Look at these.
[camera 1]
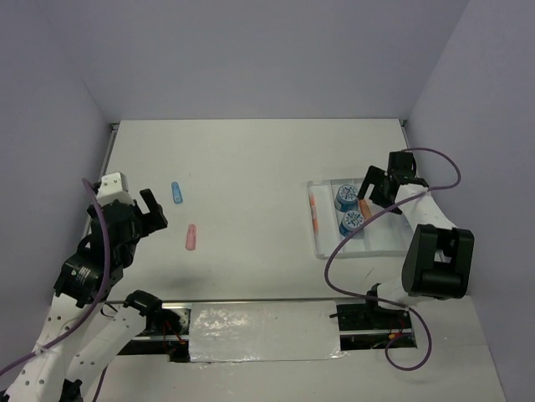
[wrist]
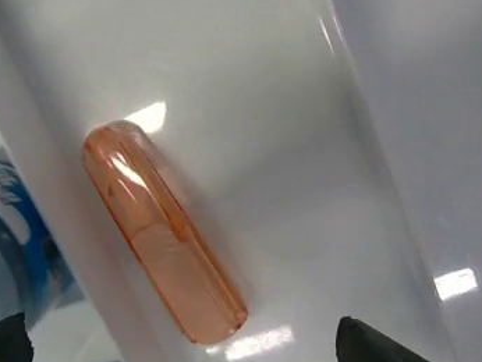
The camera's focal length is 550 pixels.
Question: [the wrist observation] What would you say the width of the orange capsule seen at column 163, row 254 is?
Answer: 23 millimetres

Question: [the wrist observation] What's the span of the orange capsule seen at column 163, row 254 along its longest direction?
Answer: 88 millimetres

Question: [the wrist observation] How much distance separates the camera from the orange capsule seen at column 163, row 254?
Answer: 193 millimetres

